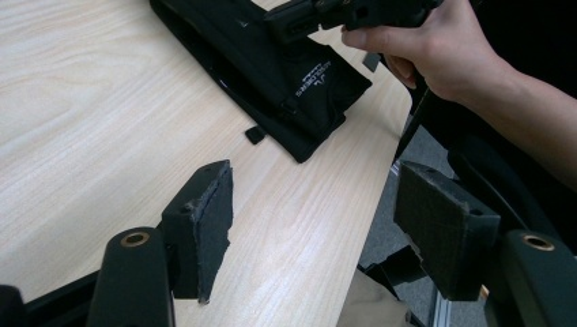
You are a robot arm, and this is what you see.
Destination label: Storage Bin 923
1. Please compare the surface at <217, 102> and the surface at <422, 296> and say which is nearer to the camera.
the surface at <217, 102>
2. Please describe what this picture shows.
A black fabric item with white lettering lies on a light wood-grain table while a person's hand holds a black device above it, with two dark gripper jaws in the foreground.
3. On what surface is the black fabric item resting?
A light wood-grain tabletop.
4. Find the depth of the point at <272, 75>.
roughly 25.0cm
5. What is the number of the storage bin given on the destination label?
923
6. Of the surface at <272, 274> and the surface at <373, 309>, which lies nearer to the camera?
the surface at <272, 274>
